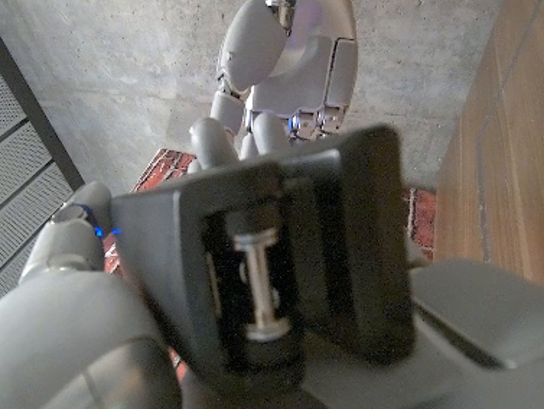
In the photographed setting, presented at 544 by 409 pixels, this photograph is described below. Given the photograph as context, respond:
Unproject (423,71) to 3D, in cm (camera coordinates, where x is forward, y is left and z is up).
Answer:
(83.6, -34.0, 27.8)

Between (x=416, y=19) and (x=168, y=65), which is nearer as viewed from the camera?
(x=416, y=19)

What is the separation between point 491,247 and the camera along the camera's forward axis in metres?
0.45

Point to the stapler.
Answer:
(266, 268)

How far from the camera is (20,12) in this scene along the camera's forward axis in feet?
3.37

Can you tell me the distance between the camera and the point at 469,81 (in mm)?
825

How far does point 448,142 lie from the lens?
0.92 meters

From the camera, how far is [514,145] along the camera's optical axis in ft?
1.54

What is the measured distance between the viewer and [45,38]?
106.1 cm

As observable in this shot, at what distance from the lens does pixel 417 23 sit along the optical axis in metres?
0.78

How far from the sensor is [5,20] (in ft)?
3.49

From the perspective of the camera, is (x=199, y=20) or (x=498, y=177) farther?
(x=199, y=20)

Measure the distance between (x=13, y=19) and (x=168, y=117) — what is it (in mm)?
621

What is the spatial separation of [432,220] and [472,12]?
1.333ft

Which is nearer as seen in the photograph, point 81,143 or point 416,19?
point 416,19

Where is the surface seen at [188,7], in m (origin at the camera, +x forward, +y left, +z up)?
(0.877, 0.230, 0.478)

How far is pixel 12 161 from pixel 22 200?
15.4 centimetres

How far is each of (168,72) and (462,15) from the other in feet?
2.47
